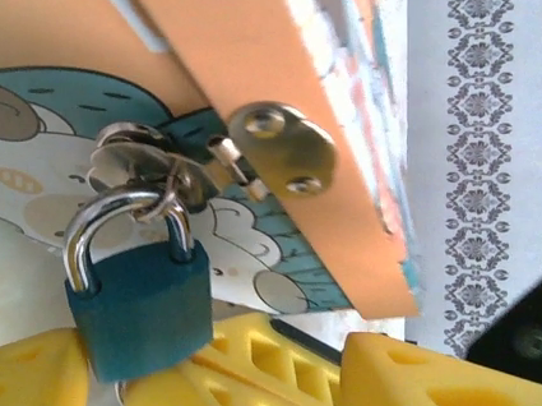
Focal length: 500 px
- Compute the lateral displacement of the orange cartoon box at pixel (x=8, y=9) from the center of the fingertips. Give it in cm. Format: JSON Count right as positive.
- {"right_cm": -2.6}
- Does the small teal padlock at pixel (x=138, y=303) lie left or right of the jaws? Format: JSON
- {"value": "left"}
